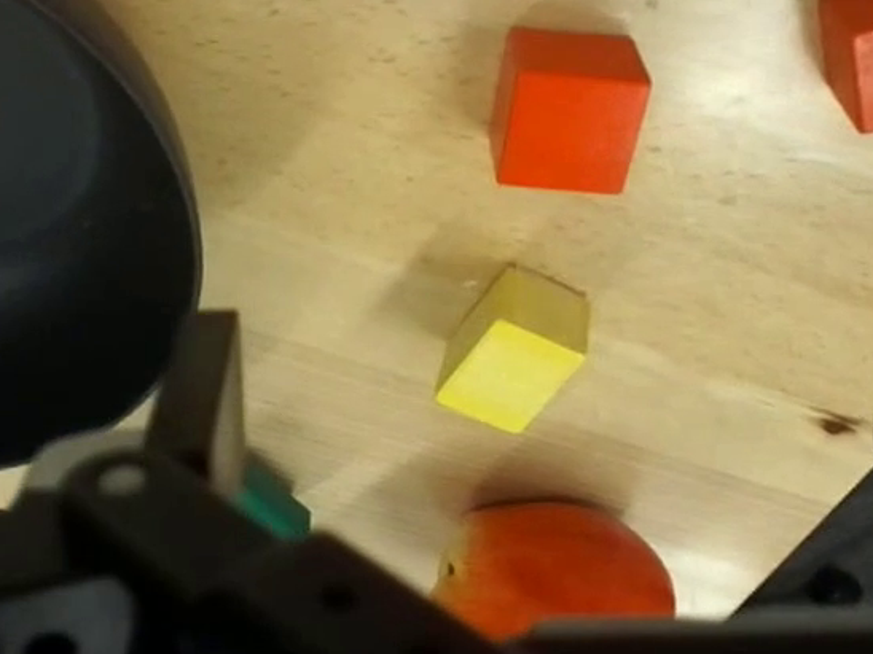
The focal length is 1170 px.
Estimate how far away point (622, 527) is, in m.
0.45
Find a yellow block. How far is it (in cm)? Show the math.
Pixel: (520, 339)
Edge pixels: (473, 415), (560, 284)
Size in the image = √((560 - 473)² + (415 - 284)²) = 157 px
Actual size ≈ 5.2 cm
Distance = focal length × actual size / size in the image = 1170 × 5.2 / 157 = 38.8 cm
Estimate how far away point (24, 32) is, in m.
0.33
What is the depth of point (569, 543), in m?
0.43
